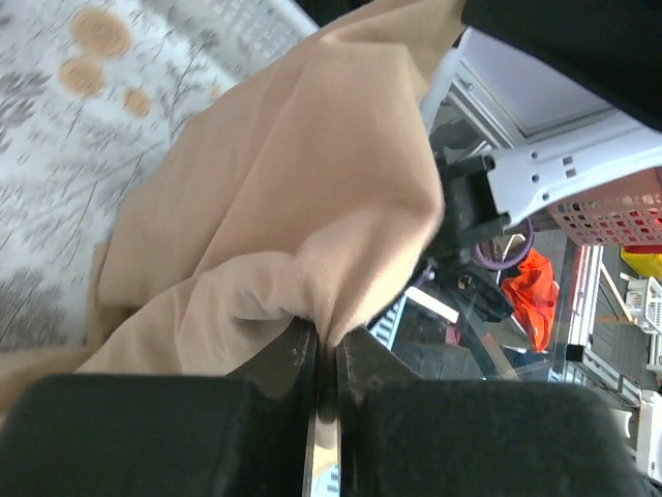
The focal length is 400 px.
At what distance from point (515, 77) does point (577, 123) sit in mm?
125

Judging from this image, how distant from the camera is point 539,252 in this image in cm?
69.2

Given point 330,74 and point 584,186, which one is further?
point 584,186

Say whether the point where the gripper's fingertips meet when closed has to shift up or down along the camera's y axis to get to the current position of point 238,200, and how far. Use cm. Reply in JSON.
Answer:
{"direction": "up", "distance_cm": 4.0}

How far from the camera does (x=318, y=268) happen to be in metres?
0.11

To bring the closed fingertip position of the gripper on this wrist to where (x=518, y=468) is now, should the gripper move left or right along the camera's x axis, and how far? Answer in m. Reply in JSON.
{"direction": "right", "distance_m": 0.018}

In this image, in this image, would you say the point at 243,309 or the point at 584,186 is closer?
the point at 243,309

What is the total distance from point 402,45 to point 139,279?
203 millimetres

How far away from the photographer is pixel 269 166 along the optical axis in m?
0.15

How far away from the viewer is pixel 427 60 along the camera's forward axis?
0.471 ft

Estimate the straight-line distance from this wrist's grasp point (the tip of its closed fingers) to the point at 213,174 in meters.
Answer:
0.09

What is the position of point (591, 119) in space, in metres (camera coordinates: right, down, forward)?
(0.382, -0.200, 0.590)

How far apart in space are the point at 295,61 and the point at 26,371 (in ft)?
0.81

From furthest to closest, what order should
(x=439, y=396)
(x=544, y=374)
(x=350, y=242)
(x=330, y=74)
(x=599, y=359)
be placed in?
(x=599, y=359) → (x=544, y=374) → (x=330, y=74) → (x=350, y=242) → (x=439, y=396)

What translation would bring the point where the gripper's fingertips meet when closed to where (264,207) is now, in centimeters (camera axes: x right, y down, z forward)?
(-2.2, -3.6, 0.2)

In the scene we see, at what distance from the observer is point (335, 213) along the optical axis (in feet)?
0.44

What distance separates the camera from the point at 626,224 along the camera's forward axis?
59.6cm

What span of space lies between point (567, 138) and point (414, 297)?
22.8 centimetres

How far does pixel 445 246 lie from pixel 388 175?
0.22 meters

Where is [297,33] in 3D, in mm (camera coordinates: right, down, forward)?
(-26, -160, 290)

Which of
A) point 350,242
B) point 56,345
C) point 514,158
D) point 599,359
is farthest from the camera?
point 599,359

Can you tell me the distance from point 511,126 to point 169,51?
1.674ft

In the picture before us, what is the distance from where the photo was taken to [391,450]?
32mm

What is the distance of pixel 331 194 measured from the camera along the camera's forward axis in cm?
13.5

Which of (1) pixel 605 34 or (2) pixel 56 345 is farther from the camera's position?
(2) pixel 56 345

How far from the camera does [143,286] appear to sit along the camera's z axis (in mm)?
250

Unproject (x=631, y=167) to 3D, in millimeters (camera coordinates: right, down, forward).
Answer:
(242, -71, 323)
